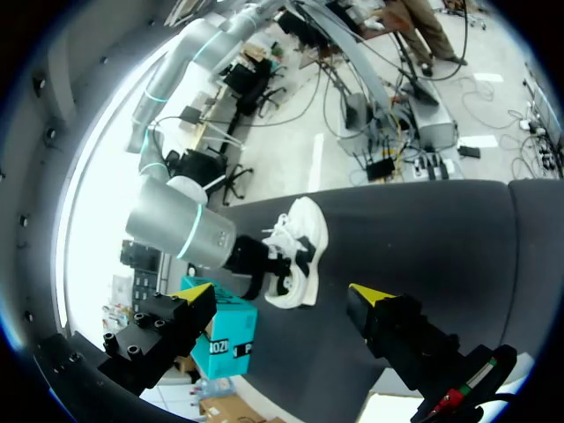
front-most of point (245, 121), point (260, 319): point (260, 319)
depth gap point (201, 141) vs point (230, 356): 2.025 m
distance camera to point (351, 189): 0.455 m
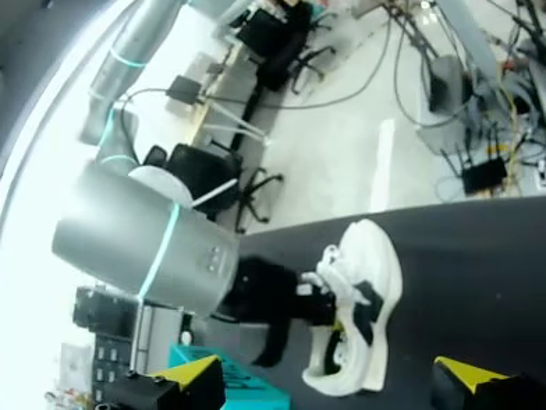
front-most of point (475, 140), point (506, 212): point (506, 212)
depth gap point (247, 29) vs point (130, 343): 0.517 m
distance camera to point (414, 116): 1.562 m
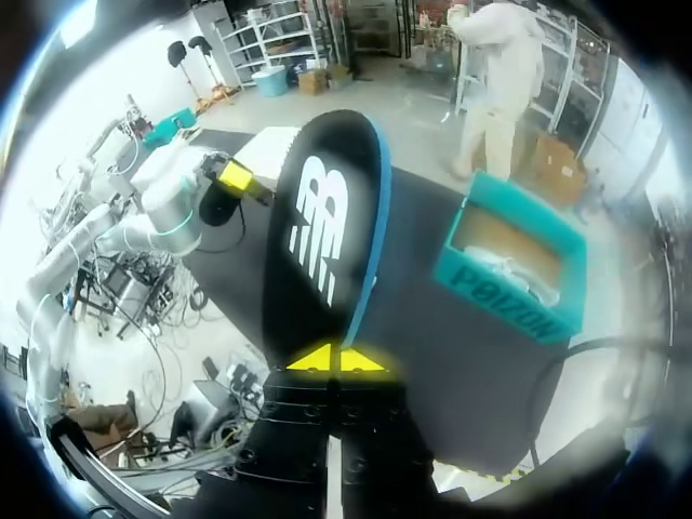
front-most of point (425, 416), point (170, 393): point (425, 416)
distance camera to point (424, 129): 2.013 m
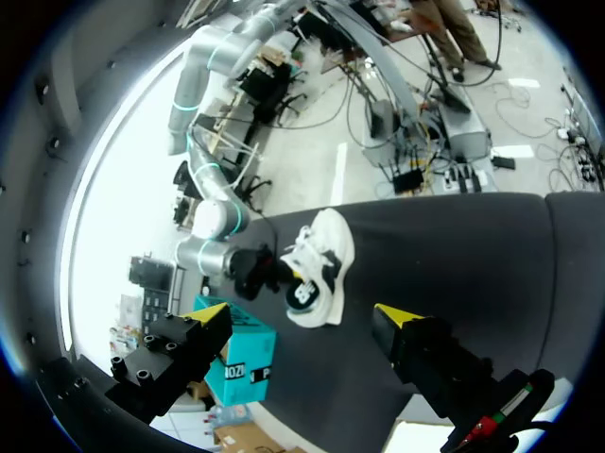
front-most of point (364, 160), point (250, 393): point (250, 393)
distance camera to point (249, 124): 3.602 m
